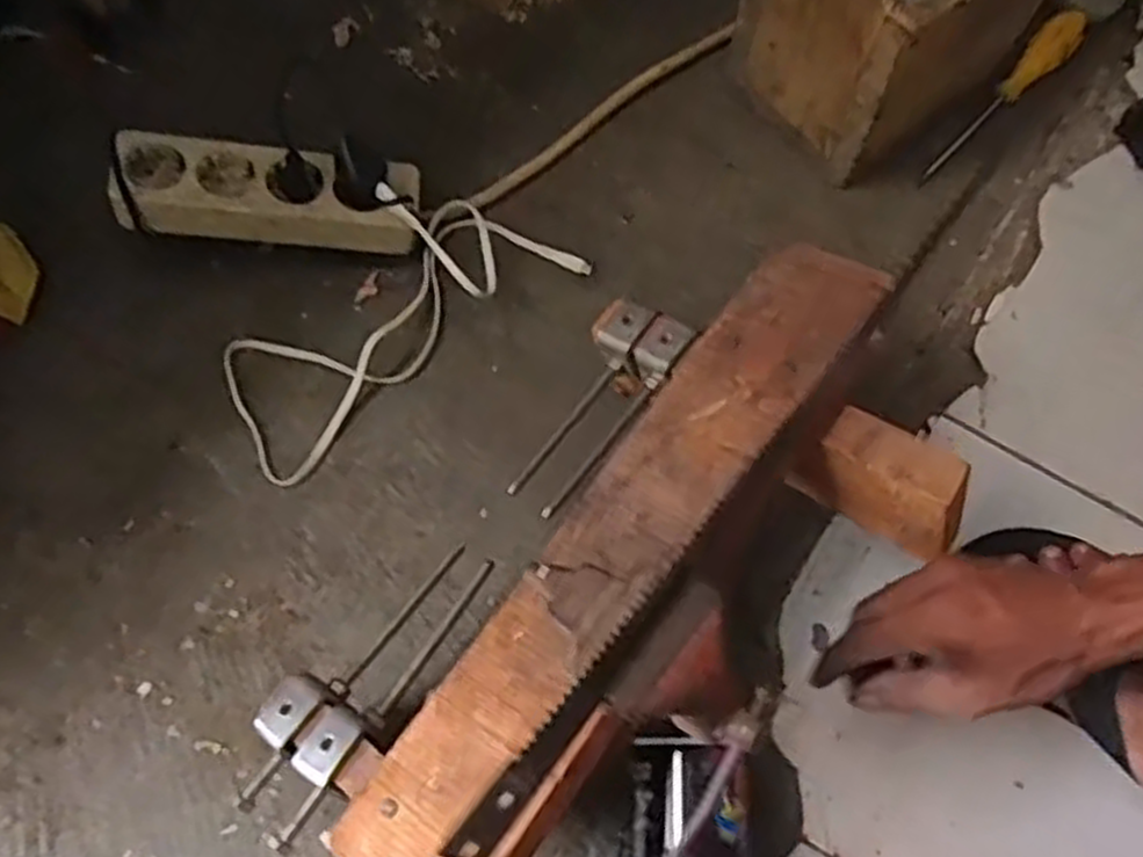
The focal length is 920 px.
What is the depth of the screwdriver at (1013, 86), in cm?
74.3
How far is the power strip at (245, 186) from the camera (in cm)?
64.0
